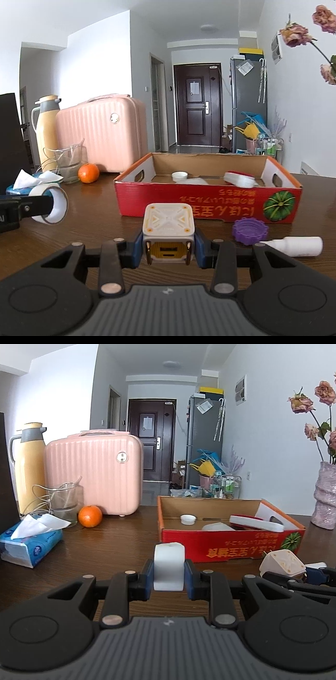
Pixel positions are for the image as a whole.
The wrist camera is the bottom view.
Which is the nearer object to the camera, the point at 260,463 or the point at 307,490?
the point at 307,490

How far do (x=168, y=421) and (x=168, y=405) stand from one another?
41.8 cm

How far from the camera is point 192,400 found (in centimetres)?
268.2

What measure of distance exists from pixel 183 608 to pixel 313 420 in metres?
1.21

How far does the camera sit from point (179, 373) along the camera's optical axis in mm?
3562

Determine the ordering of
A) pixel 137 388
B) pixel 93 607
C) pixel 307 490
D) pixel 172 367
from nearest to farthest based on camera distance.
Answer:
pixel 93 607, pixel 307 490, pixel 172 367, pixel 137 388

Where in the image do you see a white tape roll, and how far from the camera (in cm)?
(168, 567), 13.7 cm

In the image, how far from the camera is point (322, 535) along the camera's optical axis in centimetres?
49.5

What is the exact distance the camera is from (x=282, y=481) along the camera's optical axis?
1216 millimetres

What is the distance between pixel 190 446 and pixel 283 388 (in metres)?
1.96

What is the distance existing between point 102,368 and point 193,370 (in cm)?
198.3

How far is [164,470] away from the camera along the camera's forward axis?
15.643 feet

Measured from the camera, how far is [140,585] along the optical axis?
0.309 ft

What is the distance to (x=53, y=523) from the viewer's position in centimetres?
36.3

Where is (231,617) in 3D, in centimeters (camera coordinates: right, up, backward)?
(2.3, -3.8, -5.9)

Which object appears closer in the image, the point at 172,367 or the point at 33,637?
the point at 33,637

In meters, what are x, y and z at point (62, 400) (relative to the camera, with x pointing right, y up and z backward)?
(-1.576, 1.674, -2.219)

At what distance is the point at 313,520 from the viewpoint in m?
0.59
